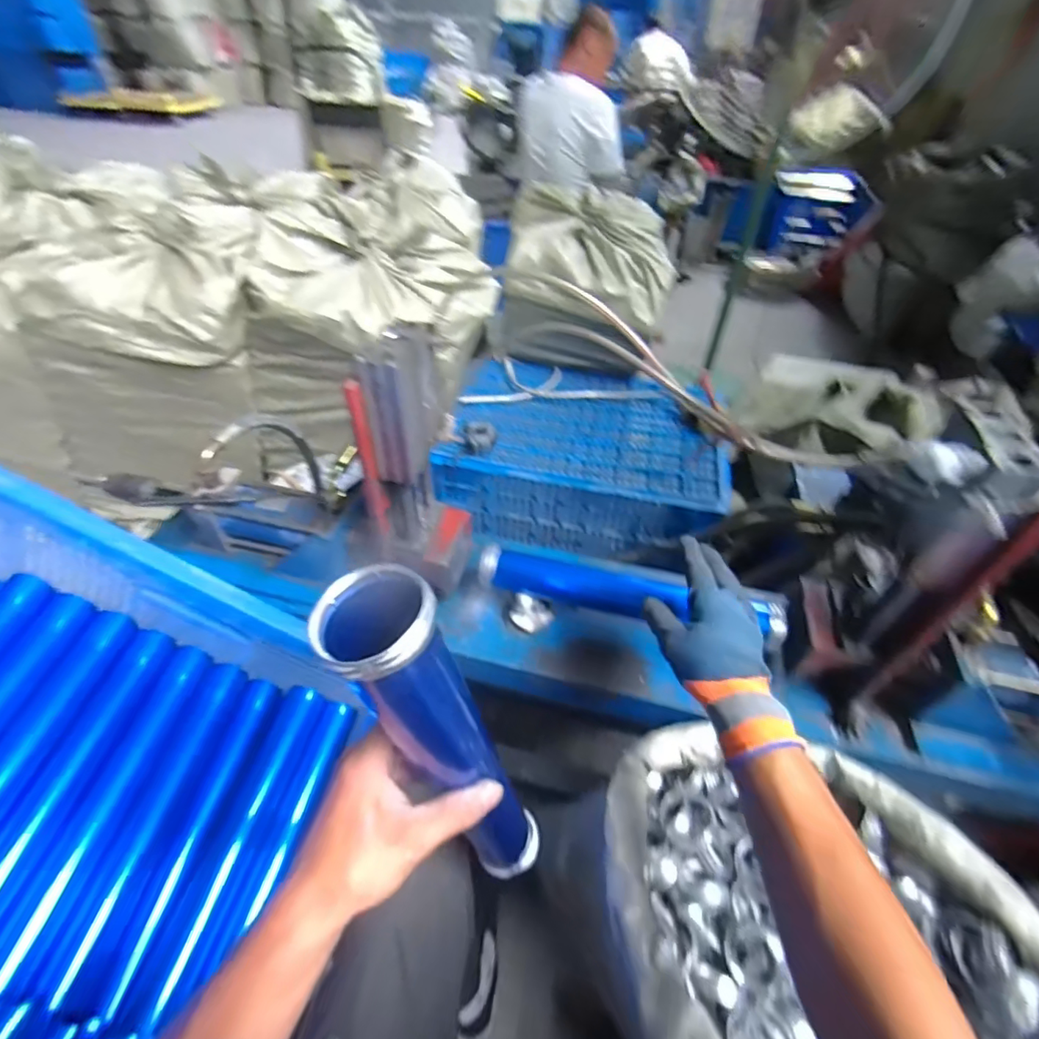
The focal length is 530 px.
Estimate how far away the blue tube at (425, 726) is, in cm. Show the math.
Edges: (327, 587), (537, 856)
Actual size: about 23.9 cm
Size in pixels = sqrt((537 - 327)^2 + (856 - 587)^2) = 341 px
Distance from the camera = focal length * actual size / size in pixels = 530 * 23.9 / 341 = 37.1 cm
